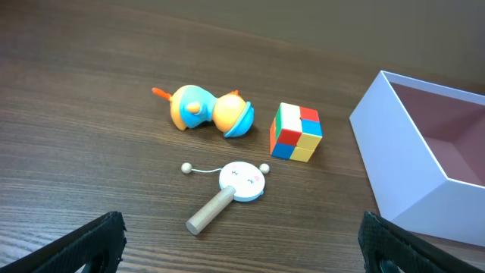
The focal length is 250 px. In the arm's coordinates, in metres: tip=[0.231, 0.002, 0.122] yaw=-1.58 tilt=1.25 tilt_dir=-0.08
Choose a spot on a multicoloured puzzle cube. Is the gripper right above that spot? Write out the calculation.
Multicoloured puzzle cube: pixel (295, 131)
Where the gripper would land: below the picture
Error right in the picture ≈ 0.080 m
Error up in the picture ≈ 0.161 m
Picture right, in the arm's axes = (cos(yaw), sin(yaw)) = (cos(-1.58), sin(-1.58)) = (-0.009, -1.000)
Picture up, in the arm's axes = (-sin(yaw), cos(yaw)) = (1.000, -0.009)
Move = error right · picture right + error up · picture up = 0.080 · (-0.009, -1.000) + 0.161 · (1.000, -0.009) = (0.160, -0.081) m
Goal = tip + move = (0.231, 0.002) + (0.160, -0.081) = (0.391, -0.079) m
Distance to move = √(0.160² + (-0.081)²) = 0.179 m
Lined up (within 0.02 m)? 0.179 ≥ 0.02, so no
